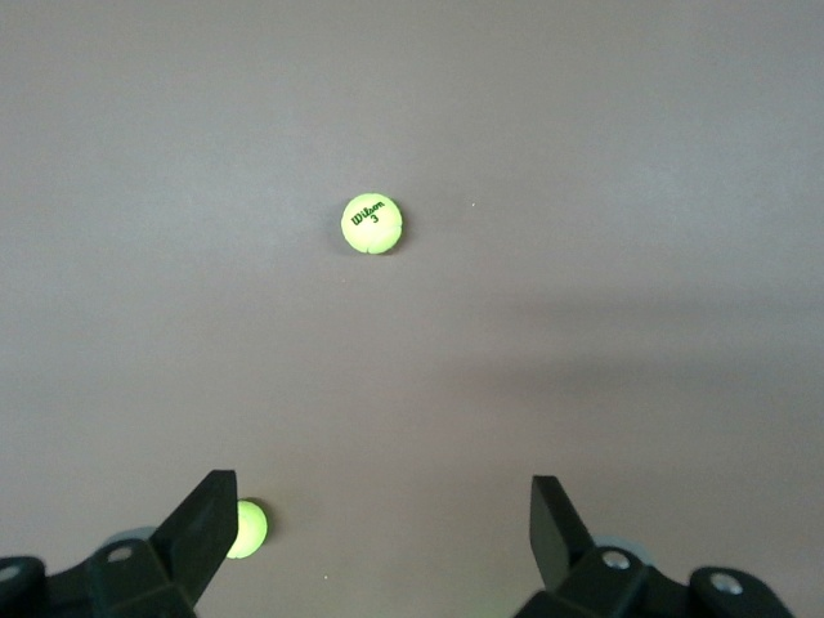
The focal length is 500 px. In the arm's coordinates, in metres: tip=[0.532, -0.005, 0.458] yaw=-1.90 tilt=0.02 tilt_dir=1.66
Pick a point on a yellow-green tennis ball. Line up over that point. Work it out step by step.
Yellow-green tennis ball: pixel (374, 222)
Spot straight below the gripper: (416, 328)
Gap right in the picture ~ -0.043 m
Gap up in the picture ~ 0.126 m
Picture right, in the arm's axes = (cos(yaw), sin(yaw)) = (cos(-1.90), sin(-1.90)) = (-0.323, -0.946)
Picture up, in the arm's axes = (-sin(yaw), cos(yaw)) = (0.946, -0.323)
Move = gap right * picture right + gap up * picture up = -0.043 * (-0.323, -0.946) + 0.126 * (0.946, -0.323) = (0.133, 0.000) m
Goal = tip + move = (0.532, -0.005) + (0.133, 0.000) = (0.665, -0.005) m
Length of the move = sqrt(0.133**2 + 0.000**2) = 0.133 m
Lined up already (within 0.02 m)? 0.133 >= 0.02, so no
